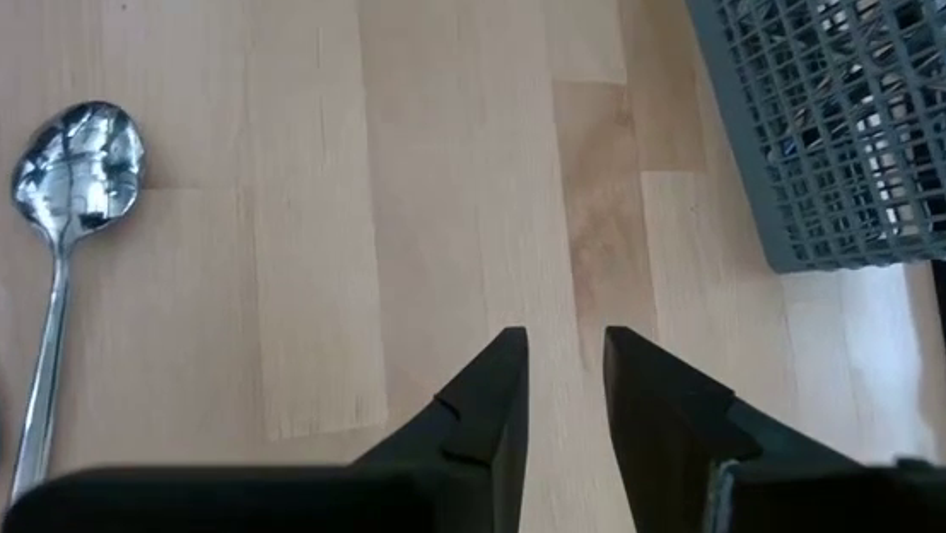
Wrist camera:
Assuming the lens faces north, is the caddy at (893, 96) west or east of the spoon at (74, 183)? east
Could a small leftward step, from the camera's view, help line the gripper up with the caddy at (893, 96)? no
